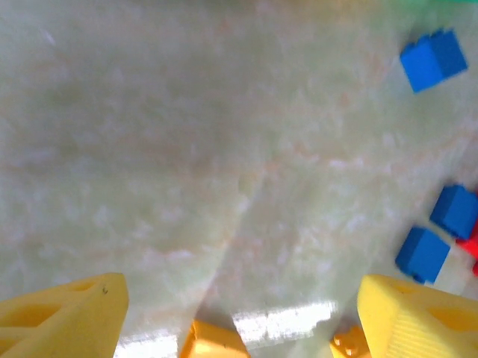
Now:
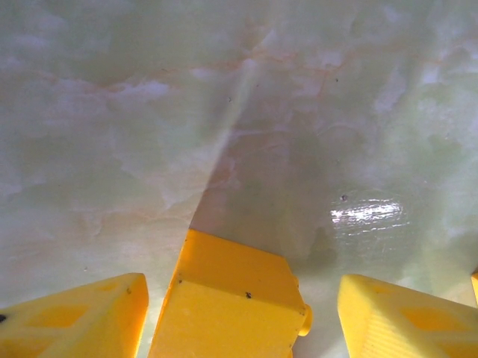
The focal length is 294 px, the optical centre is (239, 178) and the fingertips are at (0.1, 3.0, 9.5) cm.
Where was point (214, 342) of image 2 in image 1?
out of view
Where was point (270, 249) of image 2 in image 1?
[232, 329]
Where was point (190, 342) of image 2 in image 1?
out of view
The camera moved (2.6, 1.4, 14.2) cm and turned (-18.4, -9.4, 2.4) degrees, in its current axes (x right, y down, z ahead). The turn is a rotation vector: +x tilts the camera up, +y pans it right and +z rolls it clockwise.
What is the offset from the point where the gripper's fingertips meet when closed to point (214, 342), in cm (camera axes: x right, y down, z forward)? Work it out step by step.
Same point in image 1: out of view, so can't triangulate
Estimated depth ≈ 8.1 cm
Right of the camera = (x − centre x) × depth ÷ focal length = (214 − 239) × 8.1 ÷ 294 = -0.7 cm
Down from the camera = (y − centre y) × depth ÷ focal length = (342 − 178) × 8.1 ÷ 294 = 4.5 cm
Offset = (right, down, depth) − fingertips = (-0.7, 4.5, 8.1) − (0.1, 3.0, 9.5) = (-0.8, 1.5, -1.4) cm
Between the fingers? yes
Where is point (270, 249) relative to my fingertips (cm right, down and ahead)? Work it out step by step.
Same point in image 1: (232, 329)
Lens distortion: small, but the point shifts too little to triangulate reliably
Estimated depth ≈ 11.0 cm
Right of the camera = (x − centre x) × depth ÷ focal length = (270 − 239) × 11.0 ÷ 294 = 1.2 cm
Down from the camera = (y − centre y) × depth ÷ focal length = (249 − 178) × 11.0 ÷ 294 = 2.7 cm
Offset = (right, down, depth) − fingertips = (1.2, 2.7, 11.0) − (0.1, 3.0, 9.5) = (1.1, -0.3, 1.5) cm
Between the fingers? maybe
